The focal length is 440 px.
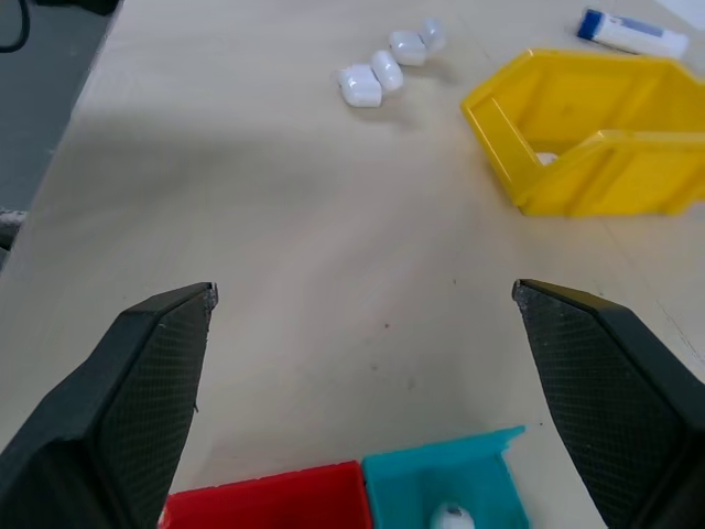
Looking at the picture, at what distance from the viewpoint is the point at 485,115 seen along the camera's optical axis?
0.339 metres

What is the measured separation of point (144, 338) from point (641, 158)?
1.039ft

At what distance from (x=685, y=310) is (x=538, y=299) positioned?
0.246 meters

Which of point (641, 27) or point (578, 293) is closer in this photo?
point (578, 293)

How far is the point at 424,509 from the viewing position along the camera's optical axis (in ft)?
0.558

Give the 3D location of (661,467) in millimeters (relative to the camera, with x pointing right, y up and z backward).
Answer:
(43, -28, -59)

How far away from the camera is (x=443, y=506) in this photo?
16.7 cm

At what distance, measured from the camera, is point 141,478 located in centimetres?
6.5

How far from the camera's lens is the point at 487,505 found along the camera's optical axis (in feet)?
0.567

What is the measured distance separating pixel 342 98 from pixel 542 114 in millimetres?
172

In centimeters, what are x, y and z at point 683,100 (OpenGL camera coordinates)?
(28.3, 13.7, -36.2)

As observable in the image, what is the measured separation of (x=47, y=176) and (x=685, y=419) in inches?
13.33

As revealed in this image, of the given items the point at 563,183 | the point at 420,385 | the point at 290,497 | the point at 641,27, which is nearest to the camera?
the point at 290,497

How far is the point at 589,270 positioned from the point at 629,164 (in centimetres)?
7.4

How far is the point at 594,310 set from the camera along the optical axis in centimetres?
7.5

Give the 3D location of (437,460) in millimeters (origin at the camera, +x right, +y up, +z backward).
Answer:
(37, -79, -175)

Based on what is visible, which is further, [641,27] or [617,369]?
[641,27]

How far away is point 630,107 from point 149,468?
0.459 m

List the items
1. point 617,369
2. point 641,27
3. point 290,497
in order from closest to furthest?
point 617,369 < point 290,497 < point 641,27

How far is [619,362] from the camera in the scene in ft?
0.220

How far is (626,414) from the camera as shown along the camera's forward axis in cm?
6.5

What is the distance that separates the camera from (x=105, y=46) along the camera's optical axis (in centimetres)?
39.7
